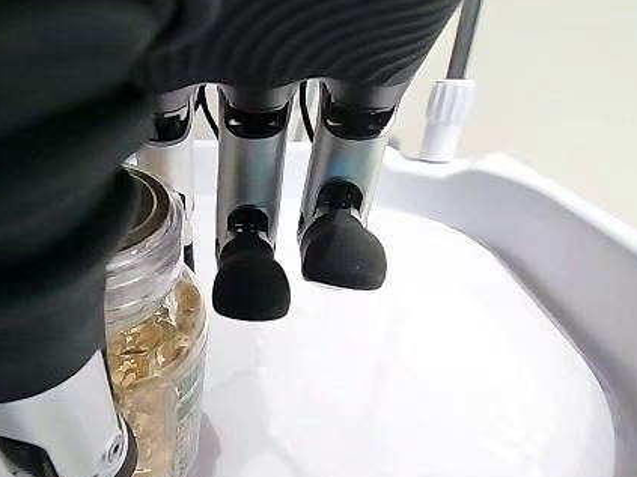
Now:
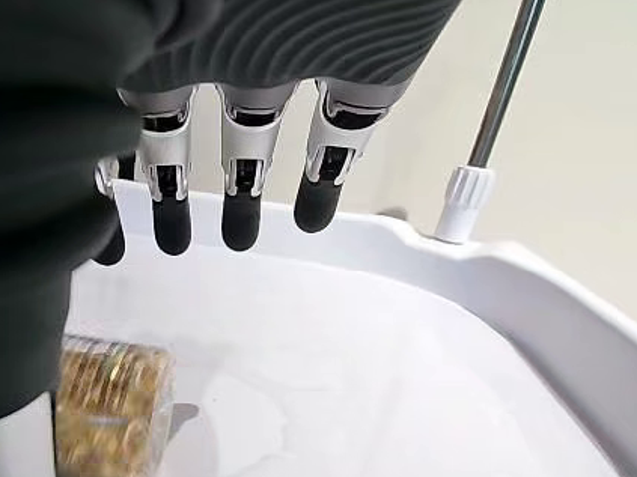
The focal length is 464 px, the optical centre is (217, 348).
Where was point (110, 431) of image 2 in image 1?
moved
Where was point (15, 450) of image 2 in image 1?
on the gripper
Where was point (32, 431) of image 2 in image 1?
on the gripper
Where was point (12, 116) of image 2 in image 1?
on the gripper
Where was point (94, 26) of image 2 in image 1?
on the gripper
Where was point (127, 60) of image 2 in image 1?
on the gripper
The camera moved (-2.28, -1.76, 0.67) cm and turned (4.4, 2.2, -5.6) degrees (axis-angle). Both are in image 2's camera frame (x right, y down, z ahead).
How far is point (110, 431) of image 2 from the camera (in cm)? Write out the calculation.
Same point in image 1: it moved, so can't triangulate
Depth by eye ≈ 15.5 cm
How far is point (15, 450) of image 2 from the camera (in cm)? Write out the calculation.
Same point in image 1: it moves with the camera, so can't triangulate
Depth by eye ≈ 6.8 cm
